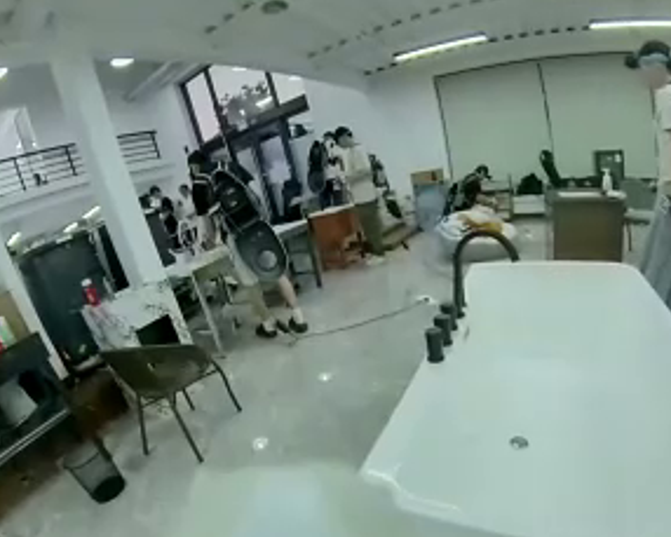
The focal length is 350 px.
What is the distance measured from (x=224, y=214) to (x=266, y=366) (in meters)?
1.191

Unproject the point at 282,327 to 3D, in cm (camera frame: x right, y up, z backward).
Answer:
(-43.5, -47.8, -291.9)

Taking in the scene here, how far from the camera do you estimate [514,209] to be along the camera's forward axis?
18.656 feet

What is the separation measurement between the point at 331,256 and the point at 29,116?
23.804ft

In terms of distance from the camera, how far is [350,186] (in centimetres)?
466.1

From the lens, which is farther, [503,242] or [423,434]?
[503,242]

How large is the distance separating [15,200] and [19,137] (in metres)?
1.548

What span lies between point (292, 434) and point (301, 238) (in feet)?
9.767

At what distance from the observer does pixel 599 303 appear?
1422 mm

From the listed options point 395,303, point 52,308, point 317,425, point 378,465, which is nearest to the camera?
point 378,465

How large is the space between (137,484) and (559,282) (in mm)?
2194

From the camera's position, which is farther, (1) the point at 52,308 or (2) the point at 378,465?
(1) the point at 52,308

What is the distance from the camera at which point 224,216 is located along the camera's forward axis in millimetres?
2661

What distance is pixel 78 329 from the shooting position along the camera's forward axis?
7.156 feet

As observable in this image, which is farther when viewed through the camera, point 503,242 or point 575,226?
point 575,226

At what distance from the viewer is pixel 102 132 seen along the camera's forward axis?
2.268m

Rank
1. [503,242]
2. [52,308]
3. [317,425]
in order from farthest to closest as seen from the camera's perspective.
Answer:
[52,308] → [317,425] → [503,242]

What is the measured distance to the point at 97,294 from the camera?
79.42 inches

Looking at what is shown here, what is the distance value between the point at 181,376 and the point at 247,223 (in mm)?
1435

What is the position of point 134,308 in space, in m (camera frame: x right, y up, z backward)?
(-1.174, -0.183, -1.892)

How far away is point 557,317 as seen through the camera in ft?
4.949

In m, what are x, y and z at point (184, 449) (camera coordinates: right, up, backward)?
(-0.787, -0.914, -1.558)

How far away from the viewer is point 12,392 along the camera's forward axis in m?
1.660
